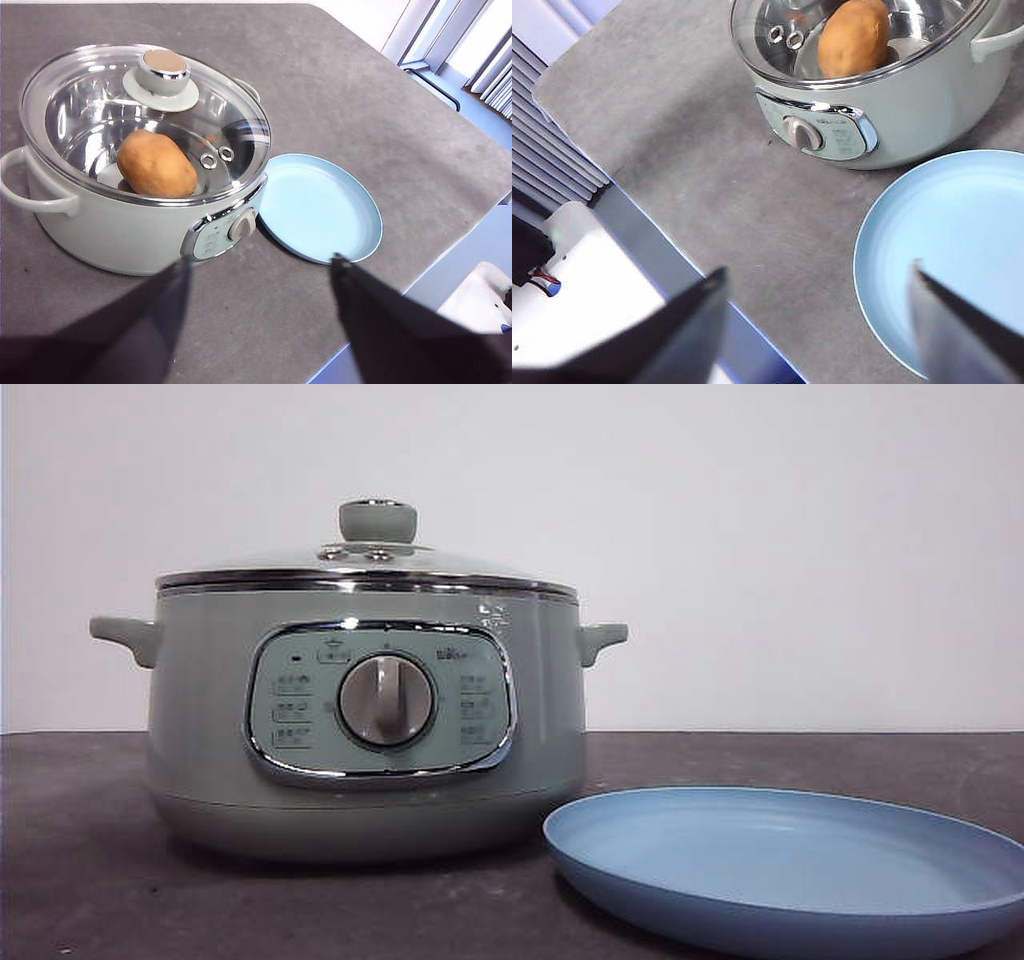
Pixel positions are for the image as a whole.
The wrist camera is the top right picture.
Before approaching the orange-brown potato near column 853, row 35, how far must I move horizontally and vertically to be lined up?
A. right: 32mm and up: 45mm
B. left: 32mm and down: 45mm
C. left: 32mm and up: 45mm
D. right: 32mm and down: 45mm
A
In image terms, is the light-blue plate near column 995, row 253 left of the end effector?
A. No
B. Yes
A
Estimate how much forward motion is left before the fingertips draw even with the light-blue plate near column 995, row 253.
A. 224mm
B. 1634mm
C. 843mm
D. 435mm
A
